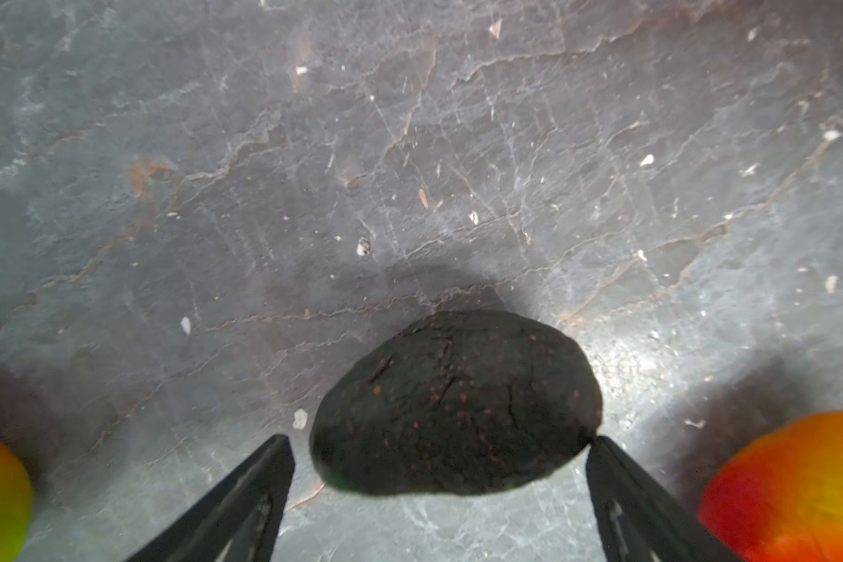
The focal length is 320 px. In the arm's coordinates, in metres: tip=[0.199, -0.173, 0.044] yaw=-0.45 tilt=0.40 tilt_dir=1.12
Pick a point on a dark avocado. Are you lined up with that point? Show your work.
Dark avocado: pixel (456, 403)
Going straight down, the gripper lands at: (431, 460)
Offset right in the image ≈ 0.007 m
Offset up in the image ≈ 0.019 m
Image right, in the arm's axes = (cos(yaw), sin(yaw)) = (cos(-0.45), sin(-0.45)) = (0.900, -0.435)
Image up, in the arm's axes = (-sin(yaw), cos(yaw)) = (0.435, 0.900)
Move = offset right · image right + offset up · image up = 0.007 · (0.900, -0.435) + 0.019 · (0.435, 0.900) = (0.015, 0.014) m
Target = tip + move = (0.199, -0.173) + (0.015, 0.014) = (0.214, -0.159) m
Length of the move = √(0.015² + 0.014²) = 0.021 m
Lined up (within 0.02 m)? 0.021 ≥ 0.02, so no
